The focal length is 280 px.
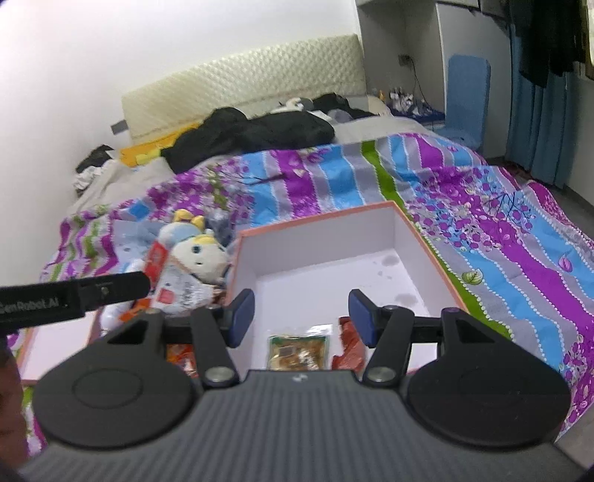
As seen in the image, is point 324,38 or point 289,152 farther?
point 324,38

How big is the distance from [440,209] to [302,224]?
360mm

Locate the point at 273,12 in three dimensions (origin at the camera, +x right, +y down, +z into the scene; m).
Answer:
(-0.199, -1.552, 1.517)

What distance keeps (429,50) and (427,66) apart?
0.444 ft

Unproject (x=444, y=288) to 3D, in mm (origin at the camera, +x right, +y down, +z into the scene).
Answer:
(198, 82, 340)

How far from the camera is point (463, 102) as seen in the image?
4.500 ft

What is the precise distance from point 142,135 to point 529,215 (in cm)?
230.9

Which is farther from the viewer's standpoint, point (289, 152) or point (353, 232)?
point (289, 152)

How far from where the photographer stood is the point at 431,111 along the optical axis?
167.8cm

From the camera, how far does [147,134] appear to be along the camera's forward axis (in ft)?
5.86

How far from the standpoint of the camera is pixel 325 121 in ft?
3.39

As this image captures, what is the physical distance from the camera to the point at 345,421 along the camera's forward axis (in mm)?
42

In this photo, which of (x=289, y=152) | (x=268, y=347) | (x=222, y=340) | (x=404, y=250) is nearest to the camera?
(x=222, y=340)

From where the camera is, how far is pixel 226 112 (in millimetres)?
1117

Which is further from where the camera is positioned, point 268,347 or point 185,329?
point 268,347

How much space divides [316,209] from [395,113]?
52.61 inches

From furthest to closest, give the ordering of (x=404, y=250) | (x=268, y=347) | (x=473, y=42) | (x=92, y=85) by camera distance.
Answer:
1. (x=92, y=85)
2. (x=473, y=42)
3. (x=404, y=250)
4. (x=268, y=347)

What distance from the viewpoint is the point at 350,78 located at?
5.837 feet

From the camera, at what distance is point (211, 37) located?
1.56m

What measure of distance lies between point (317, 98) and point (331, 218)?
1.33 m

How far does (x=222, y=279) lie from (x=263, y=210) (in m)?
0.29

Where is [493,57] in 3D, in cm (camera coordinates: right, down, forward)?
(140.6, -126.7, 135.4)

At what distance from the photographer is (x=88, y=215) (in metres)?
0.84
